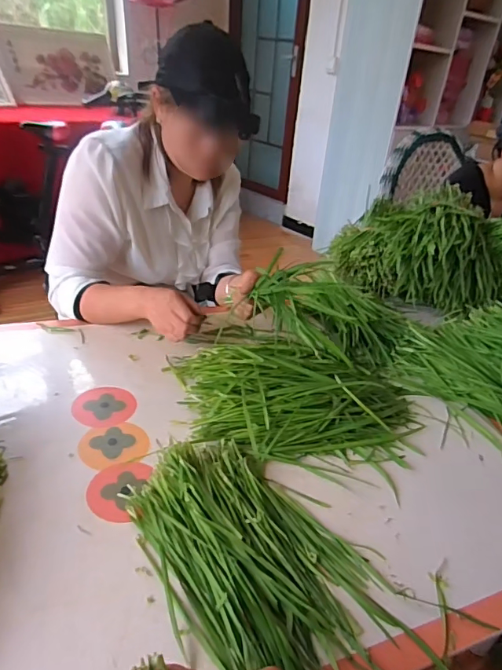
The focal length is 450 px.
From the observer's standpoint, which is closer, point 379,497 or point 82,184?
point 379,497

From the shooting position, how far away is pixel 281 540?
1.623ft

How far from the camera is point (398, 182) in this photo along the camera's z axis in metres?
1.810

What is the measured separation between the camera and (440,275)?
981 millimetres

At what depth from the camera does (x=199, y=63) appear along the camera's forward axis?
85.3 centimetres

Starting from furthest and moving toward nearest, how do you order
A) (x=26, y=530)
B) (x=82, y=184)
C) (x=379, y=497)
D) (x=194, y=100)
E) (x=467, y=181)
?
(x=467, y=181)
(x=82, y=184)
(x=194, y=100)
(x=379, y=497)
(x=26, y=530)

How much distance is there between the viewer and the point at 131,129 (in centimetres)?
94.7

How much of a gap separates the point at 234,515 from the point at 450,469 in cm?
34.0

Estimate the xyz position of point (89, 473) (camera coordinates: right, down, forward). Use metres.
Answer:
(-0.212, 0.185, 0.576)

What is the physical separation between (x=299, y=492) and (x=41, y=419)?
392mm

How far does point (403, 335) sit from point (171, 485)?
1.760 ft

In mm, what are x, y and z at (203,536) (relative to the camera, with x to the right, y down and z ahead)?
(-54, 231, 482)

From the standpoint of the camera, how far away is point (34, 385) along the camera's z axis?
0.732 meters

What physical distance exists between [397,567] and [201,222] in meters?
0.833

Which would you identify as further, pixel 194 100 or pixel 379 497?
pixel 194 100

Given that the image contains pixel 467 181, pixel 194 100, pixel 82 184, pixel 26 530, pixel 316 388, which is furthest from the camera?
pixel 467 181

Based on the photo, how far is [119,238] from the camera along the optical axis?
943 mm

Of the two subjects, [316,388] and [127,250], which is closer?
[316,388]

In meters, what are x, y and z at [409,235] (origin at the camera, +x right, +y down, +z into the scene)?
(0.348, -0.205, 1.036)

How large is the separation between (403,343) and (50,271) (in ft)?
2.280

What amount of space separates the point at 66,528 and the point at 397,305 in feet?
2.841

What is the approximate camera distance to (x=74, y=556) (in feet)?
1.540

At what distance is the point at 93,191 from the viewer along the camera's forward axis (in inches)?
35.34
